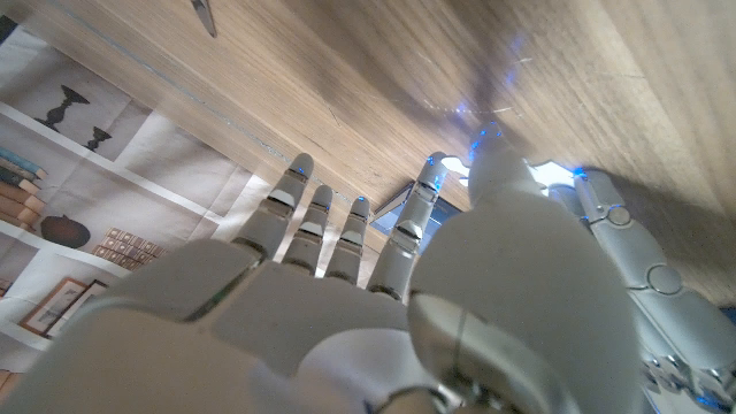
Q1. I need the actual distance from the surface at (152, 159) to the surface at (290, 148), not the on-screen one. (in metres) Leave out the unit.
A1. 0.405

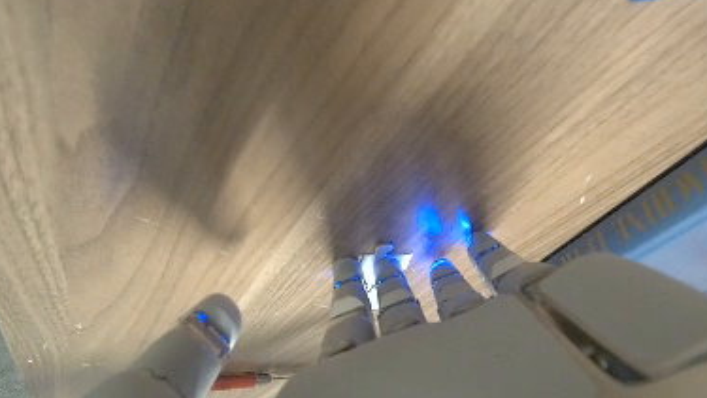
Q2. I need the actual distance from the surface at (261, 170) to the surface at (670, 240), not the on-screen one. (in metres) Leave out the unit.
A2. 0.147

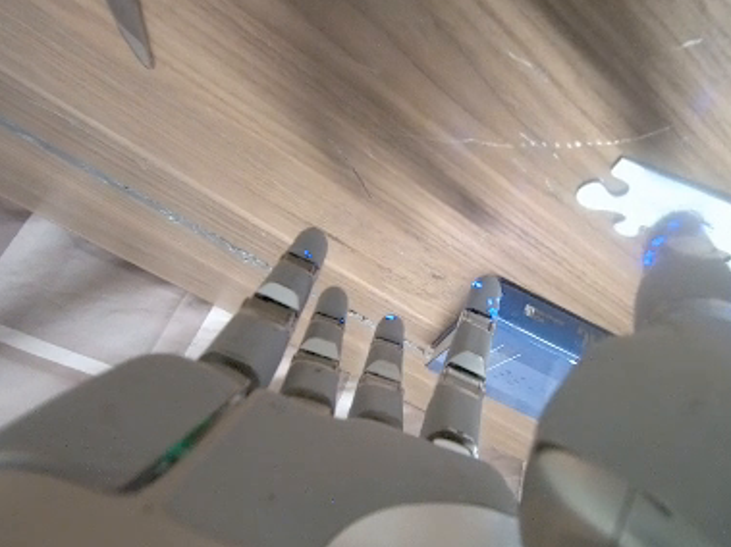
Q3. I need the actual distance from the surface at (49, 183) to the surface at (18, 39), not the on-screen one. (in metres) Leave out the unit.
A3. 0.233

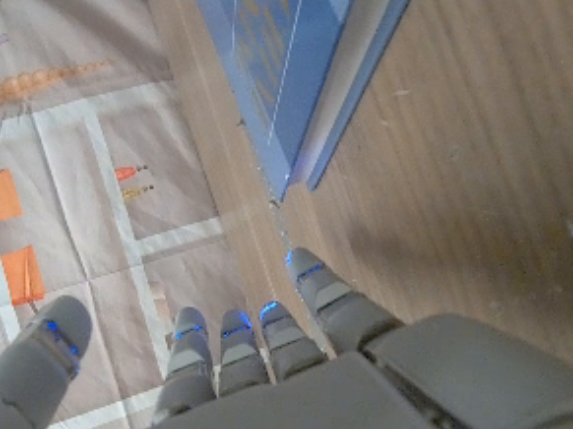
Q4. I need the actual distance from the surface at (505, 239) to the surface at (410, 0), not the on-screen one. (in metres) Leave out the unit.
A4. 0.067

